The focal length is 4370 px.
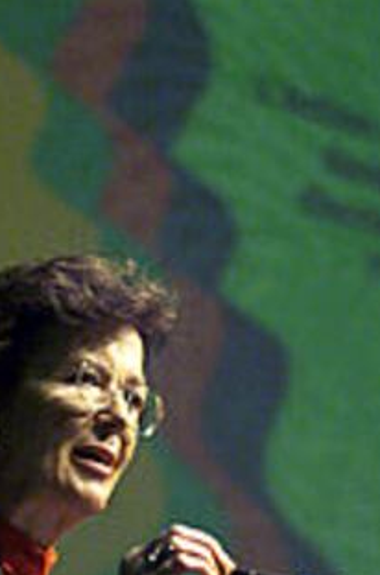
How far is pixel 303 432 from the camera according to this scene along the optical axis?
6.14 meters

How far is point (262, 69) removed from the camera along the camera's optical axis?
6308 millimetres

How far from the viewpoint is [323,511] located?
610 cm

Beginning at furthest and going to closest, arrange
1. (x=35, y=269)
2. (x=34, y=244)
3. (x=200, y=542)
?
1. (x=34, y=244)
2. (x=35, y=269)
3. (x=200, y=542)

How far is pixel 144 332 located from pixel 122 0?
79.1 inches

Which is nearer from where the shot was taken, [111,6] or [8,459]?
[8,459]

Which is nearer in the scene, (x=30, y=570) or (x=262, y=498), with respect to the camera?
(x=30, y=570)

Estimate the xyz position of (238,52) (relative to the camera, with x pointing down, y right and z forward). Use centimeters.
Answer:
(-34, 7, 627)

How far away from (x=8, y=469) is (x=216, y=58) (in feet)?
7.51

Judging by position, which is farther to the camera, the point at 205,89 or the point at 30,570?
the point at 205,89

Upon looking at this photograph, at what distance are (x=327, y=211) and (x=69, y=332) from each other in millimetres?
2262

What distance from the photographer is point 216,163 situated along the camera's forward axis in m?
6.15

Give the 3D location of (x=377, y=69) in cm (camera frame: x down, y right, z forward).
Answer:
(-33, 28, 654)

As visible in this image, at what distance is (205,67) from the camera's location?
6190mm

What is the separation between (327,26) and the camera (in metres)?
6.47

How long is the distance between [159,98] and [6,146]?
0.33 m

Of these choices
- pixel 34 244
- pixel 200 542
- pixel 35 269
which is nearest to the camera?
pixel 200 542

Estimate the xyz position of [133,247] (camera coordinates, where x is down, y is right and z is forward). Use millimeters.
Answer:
(-54, -77, 5946)

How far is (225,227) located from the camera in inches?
241

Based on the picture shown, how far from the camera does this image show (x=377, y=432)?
6247mm

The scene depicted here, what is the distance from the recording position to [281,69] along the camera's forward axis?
20.8 ft

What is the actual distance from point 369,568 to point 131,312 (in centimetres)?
209

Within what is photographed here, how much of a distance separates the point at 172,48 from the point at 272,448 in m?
0.58
